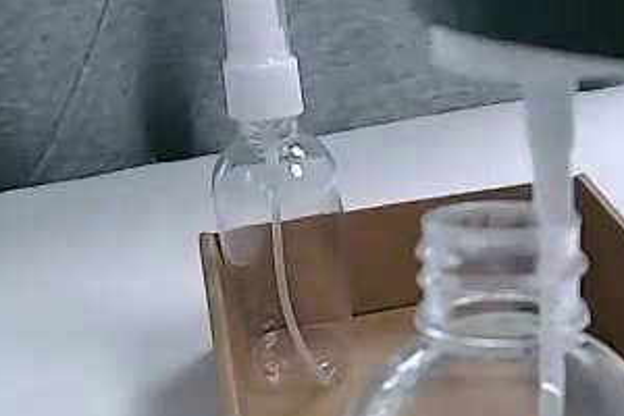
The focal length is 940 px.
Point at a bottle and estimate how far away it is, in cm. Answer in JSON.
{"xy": [275, 177], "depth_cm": 32.9}
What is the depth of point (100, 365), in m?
0.398
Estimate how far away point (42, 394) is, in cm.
38.6
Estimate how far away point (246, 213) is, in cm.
33.5
